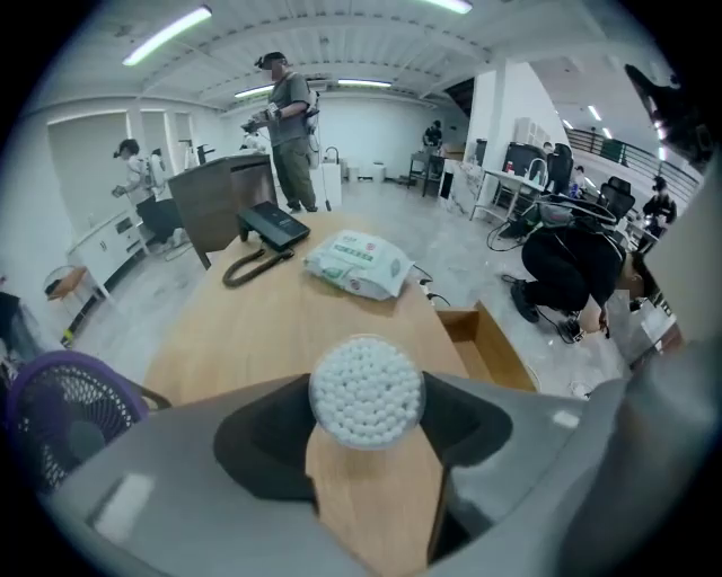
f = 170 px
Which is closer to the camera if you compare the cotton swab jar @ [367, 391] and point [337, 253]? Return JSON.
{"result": "cotton swab jar @ [367, 391]"}
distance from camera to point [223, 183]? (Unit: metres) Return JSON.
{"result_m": 0.678}
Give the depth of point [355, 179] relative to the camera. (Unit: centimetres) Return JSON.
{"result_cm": 438.2}
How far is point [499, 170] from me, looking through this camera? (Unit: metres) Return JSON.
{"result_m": 1.731}
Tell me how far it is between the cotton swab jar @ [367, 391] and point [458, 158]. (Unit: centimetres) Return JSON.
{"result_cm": 423.1}
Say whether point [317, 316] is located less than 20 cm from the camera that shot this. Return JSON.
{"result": false}
